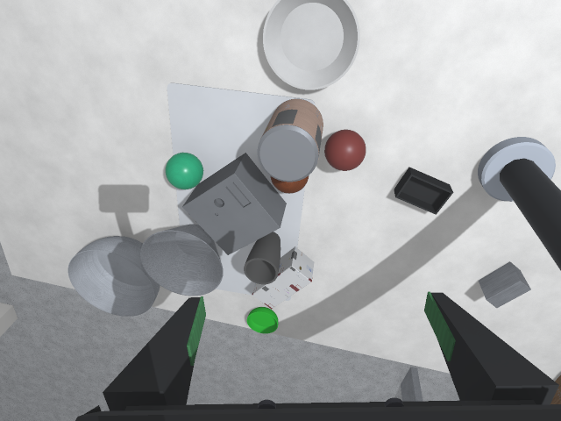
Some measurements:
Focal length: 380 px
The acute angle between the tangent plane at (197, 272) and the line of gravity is 28°.
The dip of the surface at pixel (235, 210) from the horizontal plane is 0°.
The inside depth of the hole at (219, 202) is 0.01 m.
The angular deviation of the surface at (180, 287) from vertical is 28°.
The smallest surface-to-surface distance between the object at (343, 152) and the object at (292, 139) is 0.01 m.
